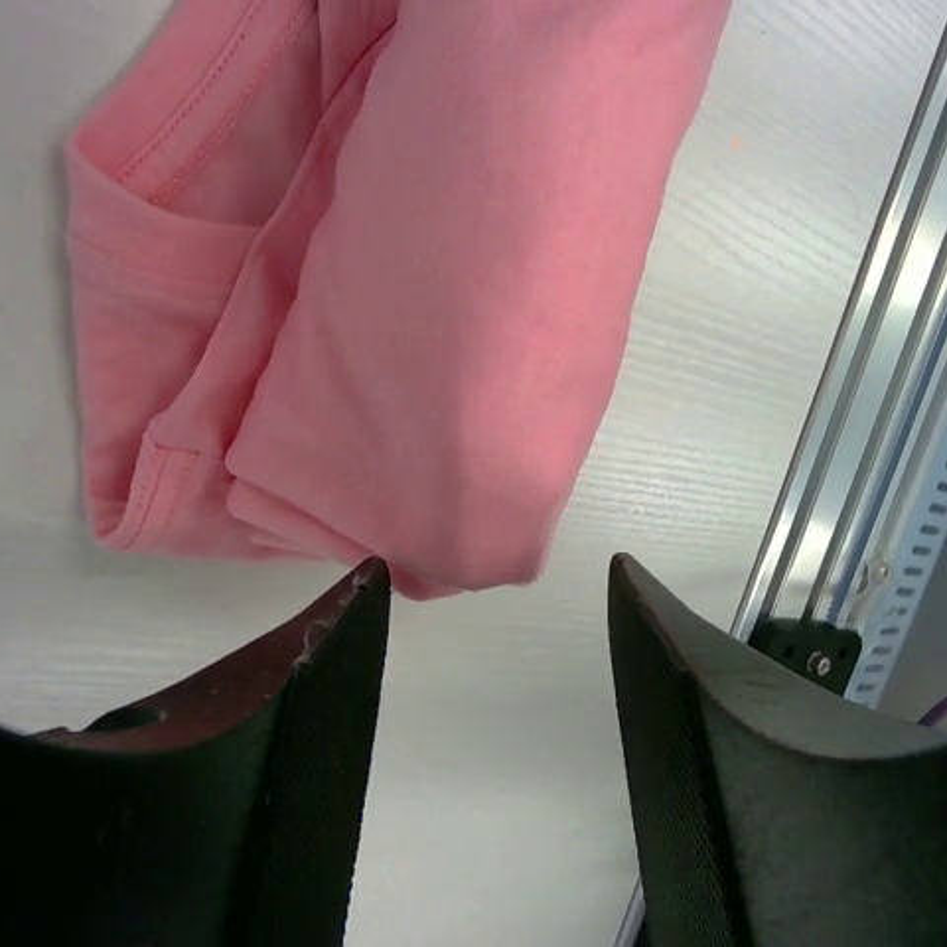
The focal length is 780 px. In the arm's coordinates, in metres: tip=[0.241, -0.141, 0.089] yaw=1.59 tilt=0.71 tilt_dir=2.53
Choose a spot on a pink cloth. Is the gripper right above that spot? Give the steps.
Pink cloth: pixel (364, 218)
Spot straight below the gripper: (470, 555)
Gap right in the image: about -0.009 m
Gap up in the image: about 0.065 m
Image right, in the arm's axes = (cos(yaw), sin(yaw)) = (cos(1.59), sin(1.59)) = (-0.019, 1.000)
Image up, in the arm's axes = (-sin(yaw), cos(yaw)) = (-1.000, -0.019)
Move = gap right * image right + gap up * image up = -0.009 * (-0.019, 1.000) + 0.065 * (-1.000, -0.019) = (-0.065, -0.010) m
New position = tip + move = (0.241, -0.141) + (-0.065, -0.010) = (0.176, -0.151) m
Length of the move = sqrt((-0.065)^2 + (-0.010)^2) = 0.066 m
Lined up (within 0.02 m)? 0.066 >= 0.02, so no
